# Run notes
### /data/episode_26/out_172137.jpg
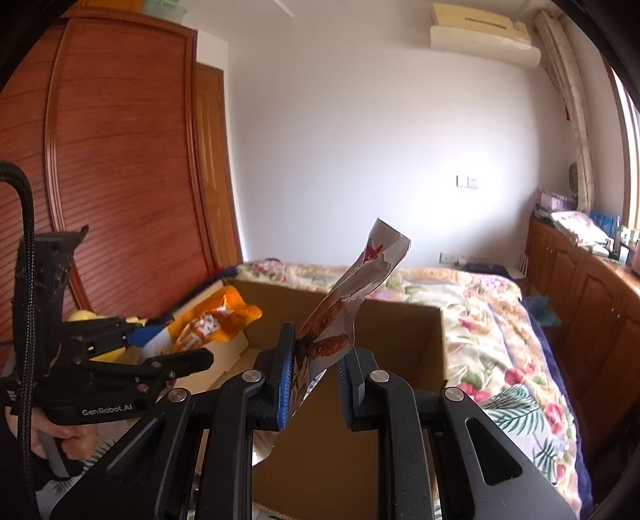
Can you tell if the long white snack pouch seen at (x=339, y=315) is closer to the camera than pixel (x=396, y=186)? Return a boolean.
True

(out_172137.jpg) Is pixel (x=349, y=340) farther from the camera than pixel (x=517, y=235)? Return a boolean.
False

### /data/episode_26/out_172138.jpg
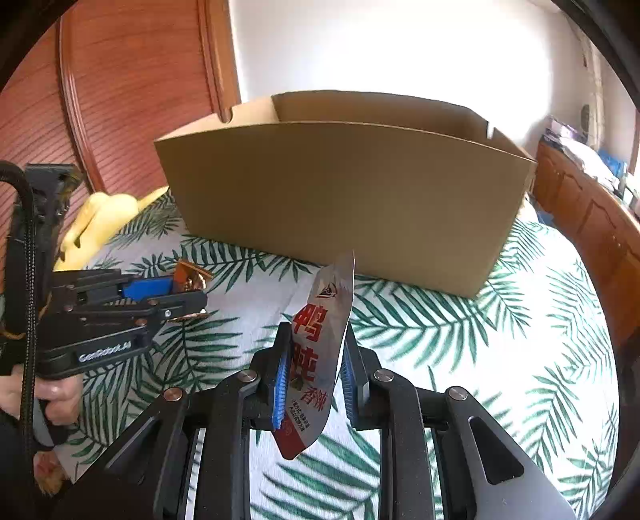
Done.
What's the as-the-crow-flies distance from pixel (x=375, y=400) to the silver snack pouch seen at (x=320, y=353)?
0.033m.

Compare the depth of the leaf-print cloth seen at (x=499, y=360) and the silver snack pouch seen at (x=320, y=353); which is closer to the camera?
The silver snack pouch.

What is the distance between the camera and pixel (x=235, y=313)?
0.184m.

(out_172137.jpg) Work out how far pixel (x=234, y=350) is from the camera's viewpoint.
0.355m.

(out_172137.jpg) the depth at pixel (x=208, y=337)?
0.184m.

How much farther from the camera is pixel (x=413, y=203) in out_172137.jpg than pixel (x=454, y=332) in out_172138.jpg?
1.516m.

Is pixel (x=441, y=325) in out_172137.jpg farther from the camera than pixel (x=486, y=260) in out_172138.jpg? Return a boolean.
True

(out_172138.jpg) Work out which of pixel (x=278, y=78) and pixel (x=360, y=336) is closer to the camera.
Pixel (x=360, y=336).

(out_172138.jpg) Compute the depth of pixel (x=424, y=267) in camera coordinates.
0.169m.

